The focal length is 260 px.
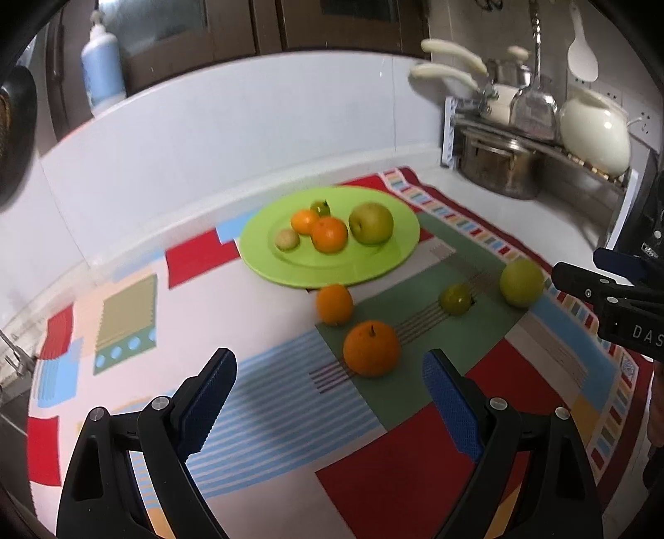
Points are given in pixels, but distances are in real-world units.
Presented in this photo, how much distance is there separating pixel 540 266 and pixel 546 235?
0.337 feet

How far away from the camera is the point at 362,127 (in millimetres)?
380

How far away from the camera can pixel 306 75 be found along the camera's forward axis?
0.934 ft

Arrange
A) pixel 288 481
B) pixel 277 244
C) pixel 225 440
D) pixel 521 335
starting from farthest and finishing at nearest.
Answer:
pixel 277 244
pixel 521 335
pixel 225 440
pixel 288 481

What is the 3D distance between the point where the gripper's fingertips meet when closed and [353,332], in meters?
0.049

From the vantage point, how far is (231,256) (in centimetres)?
30.9

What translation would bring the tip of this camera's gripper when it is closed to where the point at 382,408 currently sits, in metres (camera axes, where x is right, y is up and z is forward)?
(0.037, -0.054, 0.030)

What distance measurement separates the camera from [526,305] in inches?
7.52

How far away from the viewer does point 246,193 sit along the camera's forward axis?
0.350 m

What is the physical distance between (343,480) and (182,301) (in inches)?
9.65

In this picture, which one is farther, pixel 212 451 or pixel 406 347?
pixel 406 347

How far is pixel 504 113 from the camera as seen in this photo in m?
0.300

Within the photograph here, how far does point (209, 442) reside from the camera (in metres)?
0.146

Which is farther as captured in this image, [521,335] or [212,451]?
[521,335]

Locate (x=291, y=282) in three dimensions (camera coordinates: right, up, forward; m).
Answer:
(-0.035, -0.001, 0.237)

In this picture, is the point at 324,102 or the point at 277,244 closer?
the point at 277,244

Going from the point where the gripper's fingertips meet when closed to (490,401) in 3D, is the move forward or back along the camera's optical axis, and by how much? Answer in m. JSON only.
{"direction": "back", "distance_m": 0.064}

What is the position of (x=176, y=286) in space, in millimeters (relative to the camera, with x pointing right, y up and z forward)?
(-190, -6, 278)

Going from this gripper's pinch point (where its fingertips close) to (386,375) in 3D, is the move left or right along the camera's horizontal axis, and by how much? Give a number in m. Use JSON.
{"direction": "right", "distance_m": 0.043}

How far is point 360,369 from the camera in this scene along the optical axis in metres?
0.165

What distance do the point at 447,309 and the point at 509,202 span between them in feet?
1.075

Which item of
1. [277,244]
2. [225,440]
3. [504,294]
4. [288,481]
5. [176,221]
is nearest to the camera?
[288,481]

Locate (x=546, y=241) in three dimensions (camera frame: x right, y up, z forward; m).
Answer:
(0.329, 0.061, 0.280)

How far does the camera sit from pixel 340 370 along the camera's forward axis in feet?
0.611

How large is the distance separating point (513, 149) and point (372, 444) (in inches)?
18.70

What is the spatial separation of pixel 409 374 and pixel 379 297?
0.083 metres

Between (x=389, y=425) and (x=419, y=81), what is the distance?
546mm
